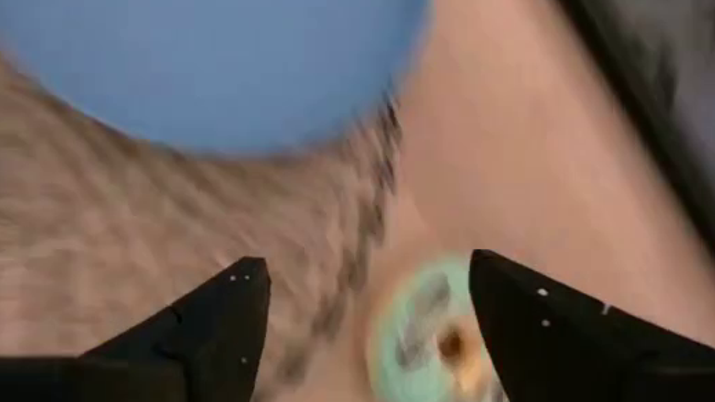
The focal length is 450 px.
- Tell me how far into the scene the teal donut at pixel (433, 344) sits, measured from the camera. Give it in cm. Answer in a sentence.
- The camera is 19.6 centimetres from the teal donut at pixel (433, 344).
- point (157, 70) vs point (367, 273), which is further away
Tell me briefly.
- Probably point (367, 273).
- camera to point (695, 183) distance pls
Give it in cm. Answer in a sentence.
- That's 28.6 centimetres.
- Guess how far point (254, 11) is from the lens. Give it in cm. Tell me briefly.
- Looks like 20.3 centimetres.
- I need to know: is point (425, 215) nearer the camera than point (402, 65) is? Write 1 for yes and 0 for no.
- 0
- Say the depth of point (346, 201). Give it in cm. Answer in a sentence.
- The depth is 21.6 centimetres.
